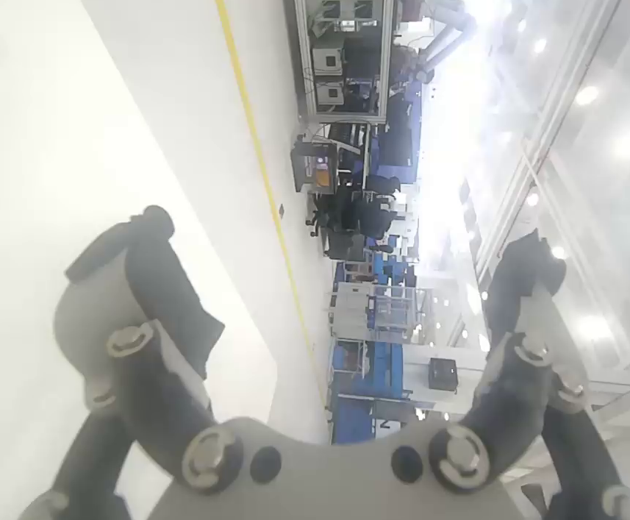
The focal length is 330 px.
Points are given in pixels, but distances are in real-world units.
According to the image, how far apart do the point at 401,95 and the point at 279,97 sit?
1532mm

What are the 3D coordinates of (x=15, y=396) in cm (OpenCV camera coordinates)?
(-21.7, 9.7, 27.4)

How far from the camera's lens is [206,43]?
1623mm

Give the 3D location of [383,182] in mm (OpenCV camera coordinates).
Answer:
(1007, -1128, 4539)

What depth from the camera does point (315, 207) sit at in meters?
4.363

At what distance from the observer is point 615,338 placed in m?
4.720

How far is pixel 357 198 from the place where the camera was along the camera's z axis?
4.368 meters

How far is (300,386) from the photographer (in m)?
4.440

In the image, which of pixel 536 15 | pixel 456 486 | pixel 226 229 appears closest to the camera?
pixel 456 486

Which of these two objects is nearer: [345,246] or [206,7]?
[206,7]

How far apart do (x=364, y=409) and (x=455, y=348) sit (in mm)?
2221

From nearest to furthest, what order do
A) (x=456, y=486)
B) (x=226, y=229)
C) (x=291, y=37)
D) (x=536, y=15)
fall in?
(x=456, y=486) < (x=226, y=229) < (x=291, y=37) < (x=536, y=15)

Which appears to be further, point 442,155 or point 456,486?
point 442,155

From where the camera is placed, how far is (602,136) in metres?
4.501

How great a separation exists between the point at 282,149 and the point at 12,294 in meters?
2.843

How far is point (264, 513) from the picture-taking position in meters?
0.057

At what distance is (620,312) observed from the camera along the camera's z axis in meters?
4.589

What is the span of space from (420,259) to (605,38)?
479.5 centimetres

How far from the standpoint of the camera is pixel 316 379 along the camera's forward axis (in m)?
5.546

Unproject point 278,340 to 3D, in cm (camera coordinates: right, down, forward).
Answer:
(-32.7, 77.2, 335.7)

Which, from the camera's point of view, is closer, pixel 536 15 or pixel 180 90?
pixel 180 90

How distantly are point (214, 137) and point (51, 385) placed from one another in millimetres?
1720

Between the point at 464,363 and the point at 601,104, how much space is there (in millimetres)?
5193
